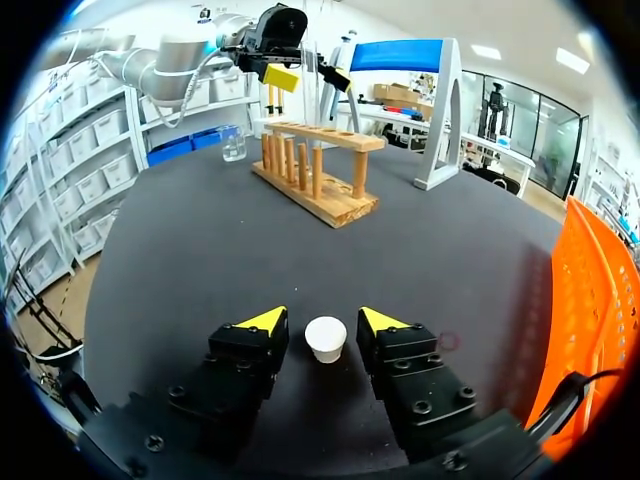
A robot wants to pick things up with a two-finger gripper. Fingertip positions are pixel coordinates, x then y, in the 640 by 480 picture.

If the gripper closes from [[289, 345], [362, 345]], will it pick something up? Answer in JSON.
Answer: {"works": true}

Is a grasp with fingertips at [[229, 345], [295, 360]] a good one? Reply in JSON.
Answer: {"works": false, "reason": "misses"}

